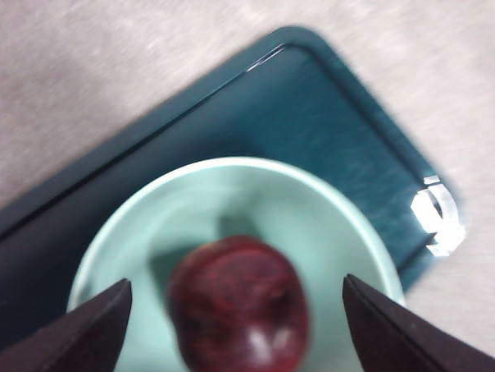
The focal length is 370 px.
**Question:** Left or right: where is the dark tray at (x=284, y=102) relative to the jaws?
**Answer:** Right.

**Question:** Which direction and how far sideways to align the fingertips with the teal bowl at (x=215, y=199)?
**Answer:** 0.012 metres to the left.

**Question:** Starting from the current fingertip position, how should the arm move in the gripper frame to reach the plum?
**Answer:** 0.002 metres to the left, then 0.017 metres down, then 0.014 metres forward.

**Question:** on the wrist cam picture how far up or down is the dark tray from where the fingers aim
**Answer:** 0.047 metres up.

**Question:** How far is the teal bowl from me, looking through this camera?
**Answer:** Around 0.175 metres.

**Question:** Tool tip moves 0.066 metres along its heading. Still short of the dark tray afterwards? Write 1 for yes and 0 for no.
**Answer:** 1

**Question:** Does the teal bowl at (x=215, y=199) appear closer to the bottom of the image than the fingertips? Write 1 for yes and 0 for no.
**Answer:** 0.

